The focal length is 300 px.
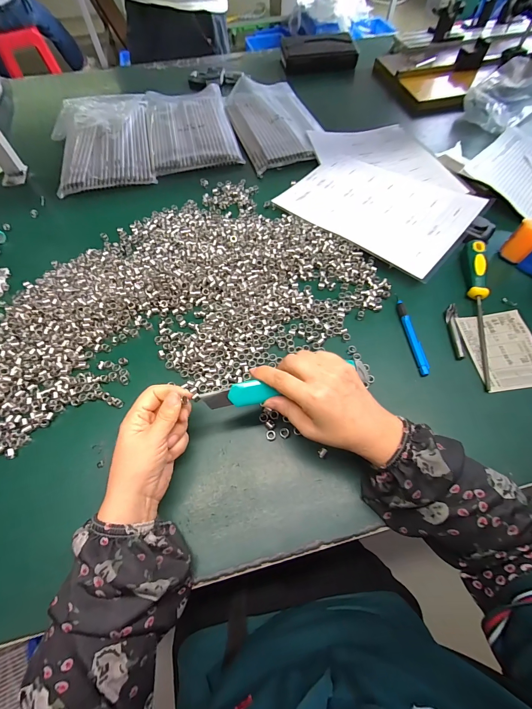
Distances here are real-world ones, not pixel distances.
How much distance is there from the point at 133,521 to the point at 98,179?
62.9 cm

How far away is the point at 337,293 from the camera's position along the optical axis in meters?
0.450

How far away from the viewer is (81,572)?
0.243 metres

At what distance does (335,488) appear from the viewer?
325 mm

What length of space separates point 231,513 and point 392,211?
1.724ft

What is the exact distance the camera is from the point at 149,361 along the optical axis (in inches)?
15.86

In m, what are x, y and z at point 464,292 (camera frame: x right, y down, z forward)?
(0.299, -0.093, 0.452)

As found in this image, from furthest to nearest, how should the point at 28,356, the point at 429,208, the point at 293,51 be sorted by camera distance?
1. the point at 293,51
2. the point at 429,208
3. the point at 28,356

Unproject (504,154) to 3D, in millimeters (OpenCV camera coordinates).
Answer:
(507, -424, 637)

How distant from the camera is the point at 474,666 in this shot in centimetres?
20.8

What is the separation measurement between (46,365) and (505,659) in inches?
21.67

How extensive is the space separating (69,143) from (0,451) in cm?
65.3

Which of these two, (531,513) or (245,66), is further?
(245,66)

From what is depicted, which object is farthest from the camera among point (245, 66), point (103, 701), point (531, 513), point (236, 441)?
point (245, 66)

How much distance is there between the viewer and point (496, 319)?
1.390 ft

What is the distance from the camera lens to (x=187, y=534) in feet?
1.014

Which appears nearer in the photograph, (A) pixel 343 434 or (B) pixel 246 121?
(A) pixel 343 434

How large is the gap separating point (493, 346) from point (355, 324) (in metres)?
0.180

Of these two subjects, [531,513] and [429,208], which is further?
[429,208]

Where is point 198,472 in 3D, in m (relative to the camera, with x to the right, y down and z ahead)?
(-0.075, 0.131, 0.334)

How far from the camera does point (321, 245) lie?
1.598 feet

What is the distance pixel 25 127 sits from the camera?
86.3cm

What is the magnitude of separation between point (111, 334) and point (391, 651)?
456mm
